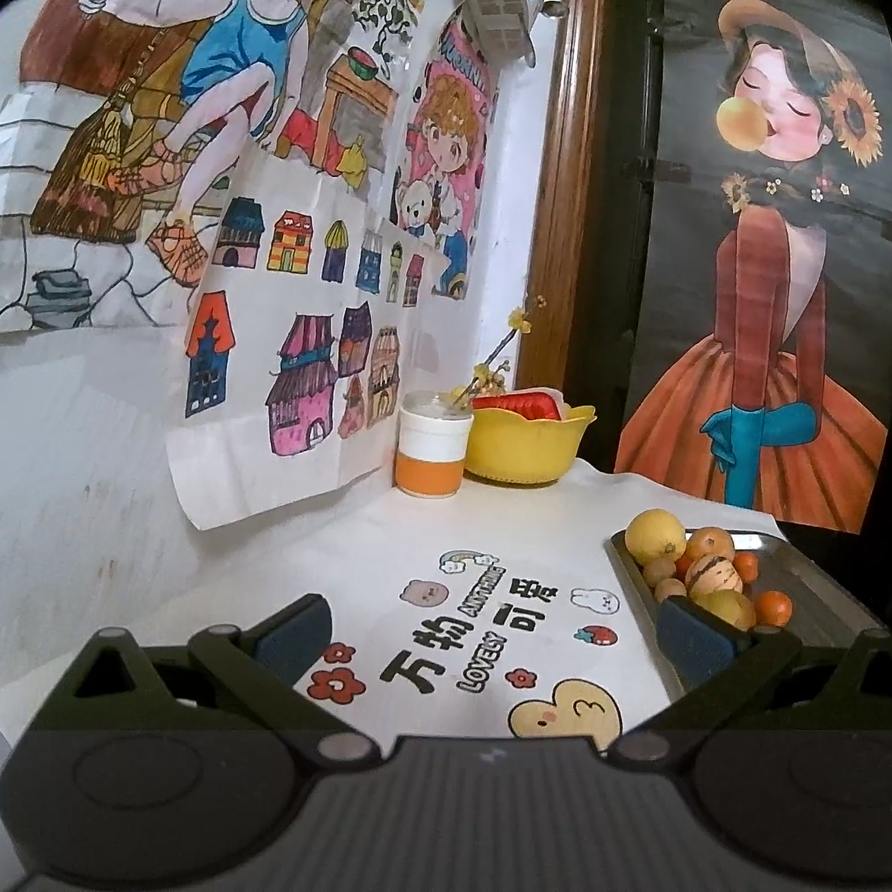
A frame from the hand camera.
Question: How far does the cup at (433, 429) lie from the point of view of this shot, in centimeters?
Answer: It's roughly 54 cm from the lens.

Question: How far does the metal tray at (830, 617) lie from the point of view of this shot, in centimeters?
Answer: It's roughly 36 cm from the lens.

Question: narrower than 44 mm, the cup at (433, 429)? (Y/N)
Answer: N

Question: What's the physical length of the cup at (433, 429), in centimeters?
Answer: Maybe 12 cm.

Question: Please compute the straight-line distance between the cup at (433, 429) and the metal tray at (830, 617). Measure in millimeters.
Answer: That's roughly 435 mm.

